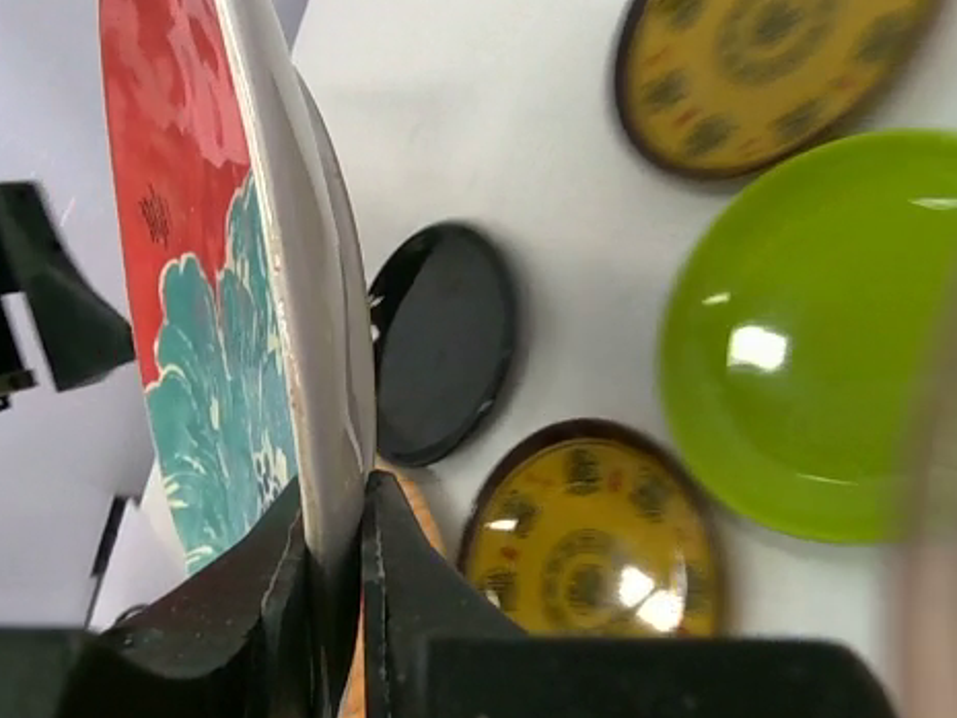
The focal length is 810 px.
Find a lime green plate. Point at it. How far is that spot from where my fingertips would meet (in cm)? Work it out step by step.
Where the fingertips would meet: pixel (347, 485), depth: about 14.9 cm
Lime green plate: pixel (803, 311), depth: about 31.4 cm
Ahead = object depth - fingertip depth = 31.4 - 14.9 = 16.5 cm
Right of the fingertips: about 17.2 cm
Down from the fingertips: about -4.9 cm
Total distance = sqrt(ahead^2 + right^2 + down^2) = sqrt(16.5^2 + 17.2^2 + (-4.9)^2) = 24.3 cm
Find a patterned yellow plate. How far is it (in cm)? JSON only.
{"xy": [789, 1], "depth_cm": 34.8}
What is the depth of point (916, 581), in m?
0.133
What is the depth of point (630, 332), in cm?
38.6
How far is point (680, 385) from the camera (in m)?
0.343
